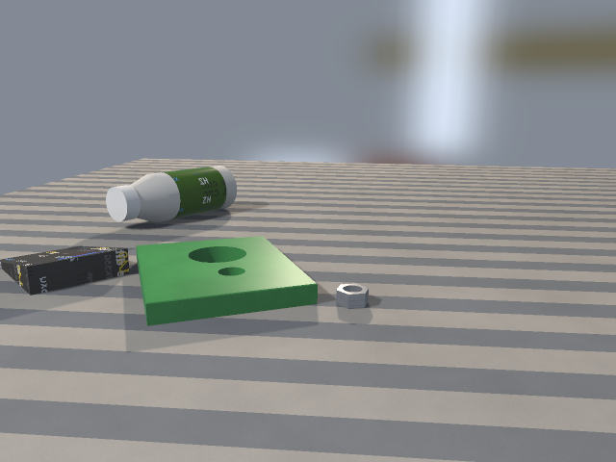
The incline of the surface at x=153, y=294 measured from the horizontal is 0°.
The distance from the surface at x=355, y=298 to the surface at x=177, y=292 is 9 centimetres.
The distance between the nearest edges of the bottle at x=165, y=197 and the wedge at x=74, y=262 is 5 centimetres.
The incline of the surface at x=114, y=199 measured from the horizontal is 90°.
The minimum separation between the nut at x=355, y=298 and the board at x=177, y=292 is 1 centimetre.
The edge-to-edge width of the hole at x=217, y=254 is 4 centimetres.
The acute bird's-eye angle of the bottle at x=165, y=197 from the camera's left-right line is 54°.
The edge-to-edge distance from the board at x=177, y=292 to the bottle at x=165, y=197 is 9 centimetres.
